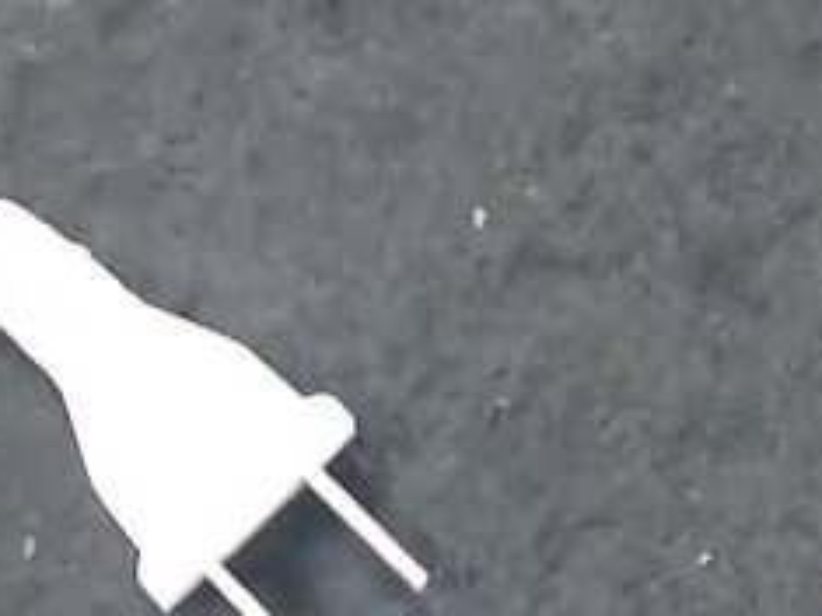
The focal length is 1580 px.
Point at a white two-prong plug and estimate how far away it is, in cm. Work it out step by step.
Position in the image: (197, 439)
Endpoints: (122, 524), (234, 342)
Size in pixels = sqrt((234 - 122)**2 + (524 - 342)**2) = 214 px
Actual size ~ 2.0 cm
Distance from the camera = focal length * actual size / size in pixels = 1580 * 2.0 / 214 = 14.8 cm
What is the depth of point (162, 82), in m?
0.16
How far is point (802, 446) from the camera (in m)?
0.15
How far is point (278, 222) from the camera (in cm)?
15.5
